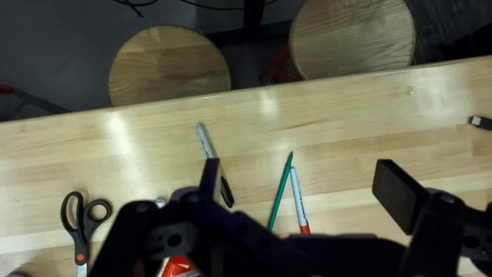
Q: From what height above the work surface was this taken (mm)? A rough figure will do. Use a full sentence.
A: The lens's height over the work surface is 439 millimetres.
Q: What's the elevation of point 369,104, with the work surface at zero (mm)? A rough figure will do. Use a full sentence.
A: Measured up from the work surface, point 369,104 is at 0 millimetres.
